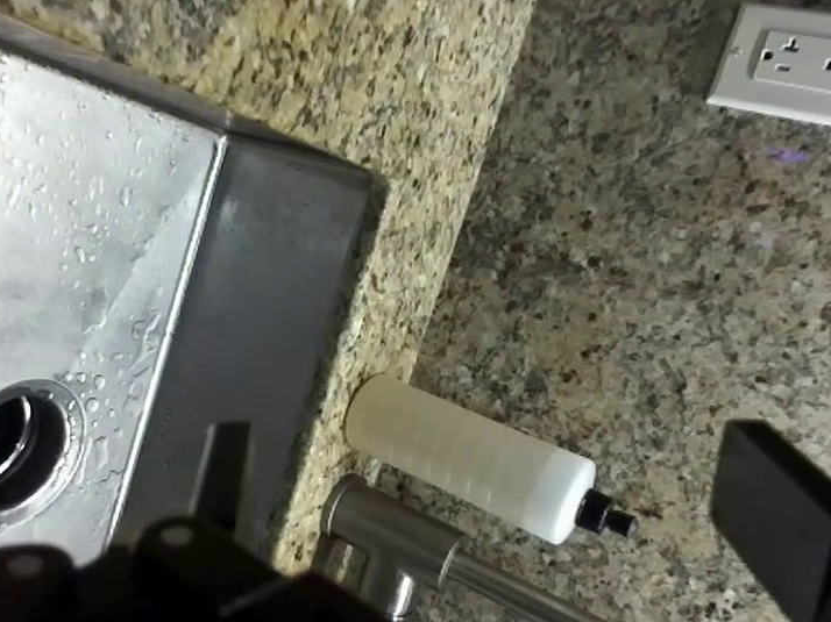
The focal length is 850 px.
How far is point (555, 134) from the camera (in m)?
0.65
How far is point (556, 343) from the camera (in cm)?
64.9
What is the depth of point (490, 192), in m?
0.68
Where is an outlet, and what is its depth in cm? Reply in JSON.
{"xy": [817, 66], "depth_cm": 55.4}
